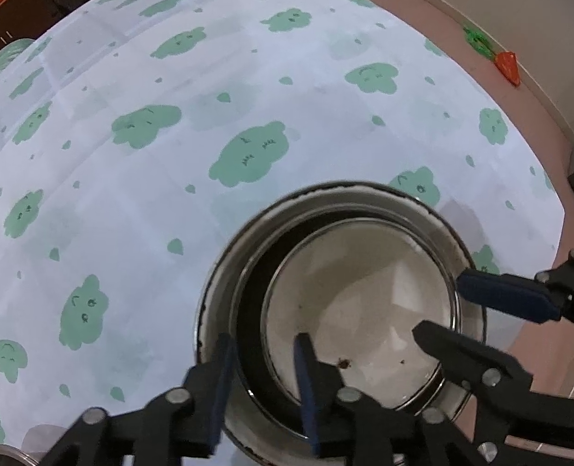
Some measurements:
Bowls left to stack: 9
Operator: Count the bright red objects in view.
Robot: one
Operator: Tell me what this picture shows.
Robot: A black gripper is over nested round bowls on a white cloth with green blotches, with a small red and green object near the top right corner.
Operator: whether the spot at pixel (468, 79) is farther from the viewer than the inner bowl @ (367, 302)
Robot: Yes
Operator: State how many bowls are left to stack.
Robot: 9 bowls
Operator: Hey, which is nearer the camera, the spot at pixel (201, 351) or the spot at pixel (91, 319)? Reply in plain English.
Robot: Looks like the spot at pixel (201, 351).
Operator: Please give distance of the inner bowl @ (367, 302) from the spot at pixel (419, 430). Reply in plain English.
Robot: Roughly 11.0 cm.
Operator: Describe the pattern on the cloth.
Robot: green blotches on white
